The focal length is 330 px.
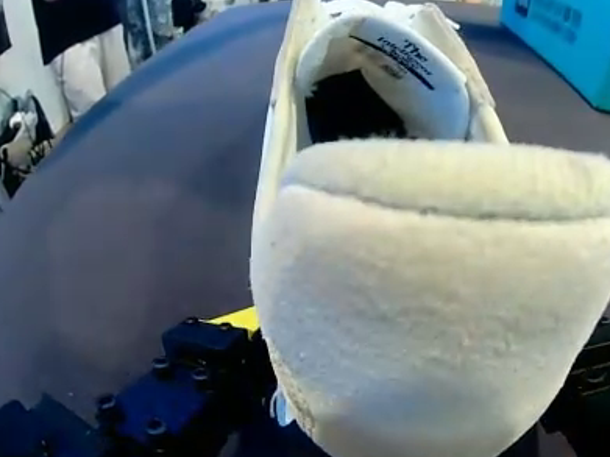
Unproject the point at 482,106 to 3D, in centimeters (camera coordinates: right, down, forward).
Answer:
(5.3, -3.7, 8.3)

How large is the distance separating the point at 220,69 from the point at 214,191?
0.243 meters

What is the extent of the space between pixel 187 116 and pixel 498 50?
401 mm

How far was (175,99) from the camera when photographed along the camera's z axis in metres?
0.337

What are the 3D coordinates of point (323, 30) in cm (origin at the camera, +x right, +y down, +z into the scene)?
(0.3, -5.8, 8.5)

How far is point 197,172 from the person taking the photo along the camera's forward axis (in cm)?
23.4

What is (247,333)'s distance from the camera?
0.087 m

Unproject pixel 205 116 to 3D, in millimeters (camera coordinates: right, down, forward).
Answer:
(-101, -101, 294)

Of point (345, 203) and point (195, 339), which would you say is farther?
point (195, 339)

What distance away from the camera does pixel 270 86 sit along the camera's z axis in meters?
0.316

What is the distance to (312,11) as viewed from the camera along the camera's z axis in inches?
3.75

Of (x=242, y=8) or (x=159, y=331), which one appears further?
(x=242, y=8)

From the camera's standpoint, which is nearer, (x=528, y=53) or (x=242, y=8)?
(x=528, y=53)

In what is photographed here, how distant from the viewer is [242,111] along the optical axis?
288mm

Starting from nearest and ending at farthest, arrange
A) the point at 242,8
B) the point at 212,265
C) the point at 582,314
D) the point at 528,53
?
the point at 582,314 → the point at 212,265 → the point at 528,53 → the point at 242,8

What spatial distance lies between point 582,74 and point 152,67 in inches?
23.74

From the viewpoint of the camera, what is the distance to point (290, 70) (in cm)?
9.4

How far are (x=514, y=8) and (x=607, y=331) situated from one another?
1.859ft

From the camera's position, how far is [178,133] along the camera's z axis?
11.01 inches

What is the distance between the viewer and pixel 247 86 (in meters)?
0.325

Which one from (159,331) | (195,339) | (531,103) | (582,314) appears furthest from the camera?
(531,103)

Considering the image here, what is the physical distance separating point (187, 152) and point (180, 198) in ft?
0.184

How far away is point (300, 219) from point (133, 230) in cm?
19.5
